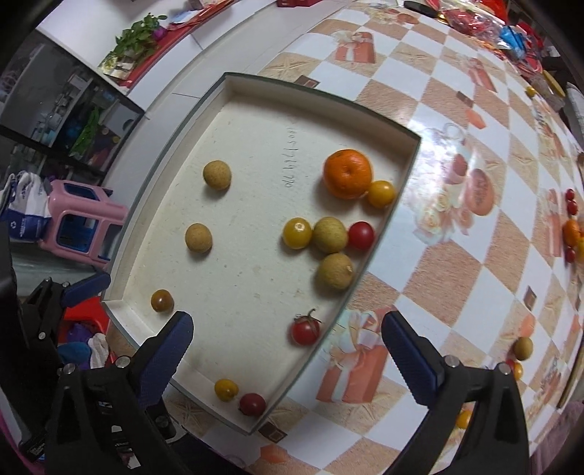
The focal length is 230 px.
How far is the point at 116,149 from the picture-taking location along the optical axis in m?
0.97

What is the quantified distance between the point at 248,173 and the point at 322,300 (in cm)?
12.8

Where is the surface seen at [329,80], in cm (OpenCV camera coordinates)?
(4.9, -19.2, 20.0)

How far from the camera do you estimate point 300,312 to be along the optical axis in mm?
178

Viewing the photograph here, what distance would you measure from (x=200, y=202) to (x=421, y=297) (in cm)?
21.7

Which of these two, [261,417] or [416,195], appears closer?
[261,417]

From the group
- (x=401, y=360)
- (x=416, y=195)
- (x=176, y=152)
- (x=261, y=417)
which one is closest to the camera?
(x=401, y=360)

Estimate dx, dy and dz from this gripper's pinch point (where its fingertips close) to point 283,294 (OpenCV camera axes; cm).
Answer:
(-0.4, 0.0, 5.2)

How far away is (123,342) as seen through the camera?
0.703 ft

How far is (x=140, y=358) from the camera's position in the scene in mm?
65

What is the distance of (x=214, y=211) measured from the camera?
0.20 meters

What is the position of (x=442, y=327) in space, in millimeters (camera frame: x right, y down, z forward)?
(137, 68, 153)

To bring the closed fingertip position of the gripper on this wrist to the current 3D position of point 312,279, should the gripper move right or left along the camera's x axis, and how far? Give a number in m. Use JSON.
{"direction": "right", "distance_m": 0.020}

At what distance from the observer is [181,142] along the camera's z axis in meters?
0.20

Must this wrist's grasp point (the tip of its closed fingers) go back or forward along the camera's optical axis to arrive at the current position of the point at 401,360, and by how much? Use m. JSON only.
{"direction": "back", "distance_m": 0.047}

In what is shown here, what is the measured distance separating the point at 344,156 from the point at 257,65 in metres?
1.22

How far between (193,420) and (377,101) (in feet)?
1.34

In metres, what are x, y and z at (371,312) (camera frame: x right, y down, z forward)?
(0.070, 0.051, 0.170)

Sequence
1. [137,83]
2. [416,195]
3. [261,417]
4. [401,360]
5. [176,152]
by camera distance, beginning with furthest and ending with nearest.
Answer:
1. [137,83]
2. [176,152]
3. [416,195]
4. [261,417]
5. [401,360]

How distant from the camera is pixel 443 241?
0.531ft

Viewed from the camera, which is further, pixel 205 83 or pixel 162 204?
pixel 205 83

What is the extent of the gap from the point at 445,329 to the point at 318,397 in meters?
0.13

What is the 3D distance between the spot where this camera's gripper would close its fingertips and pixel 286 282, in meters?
0.05

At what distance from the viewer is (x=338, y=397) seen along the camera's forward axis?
0.17 meters

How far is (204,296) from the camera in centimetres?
19.3

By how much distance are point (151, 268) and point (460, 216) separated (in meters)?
0.31

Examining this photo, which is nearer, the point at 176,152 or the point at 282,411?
the point at 282,411
